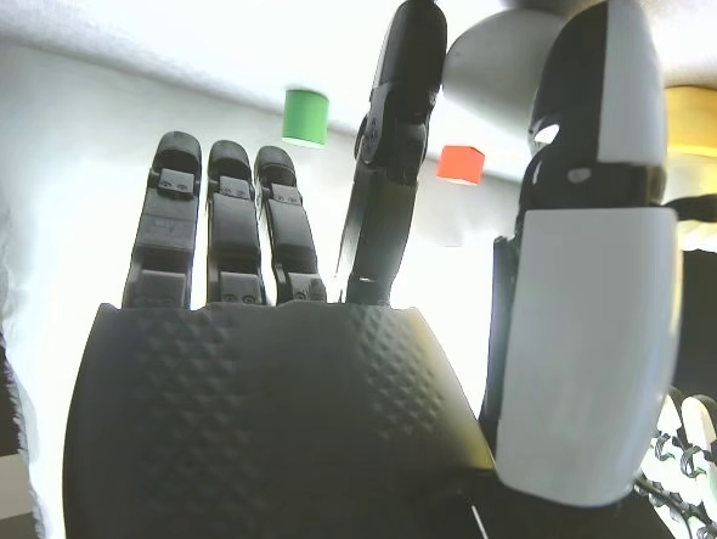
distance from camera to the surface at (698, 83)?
Looks like 13.6 cm.
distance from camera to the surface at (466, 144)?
Looks like 33.9 cm.
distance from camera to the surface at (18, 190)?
Looks like 26.3 cm.
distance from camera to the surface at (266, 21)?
Looks like 15.6 cm.
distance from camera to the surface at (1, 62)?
Looks like 24.0 cm.
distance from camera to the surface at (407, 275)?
Looks like 48.3 cm.
